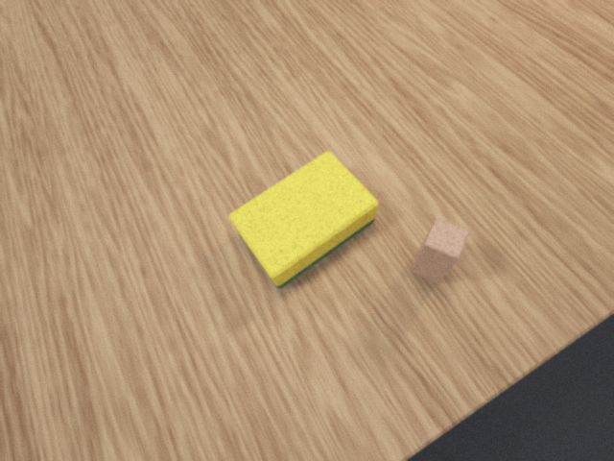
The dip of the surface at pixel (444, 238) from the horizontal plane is 0 deg.
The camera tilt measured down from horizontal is 65 deg.
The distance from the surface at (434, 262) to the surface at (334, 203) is 0.08 metres.
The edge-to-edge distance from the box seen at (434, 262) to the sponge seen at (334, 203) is 0.04 metres.
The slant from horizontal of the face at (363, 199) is 0 deg.
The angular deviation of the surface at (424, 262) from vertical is 0 deg.
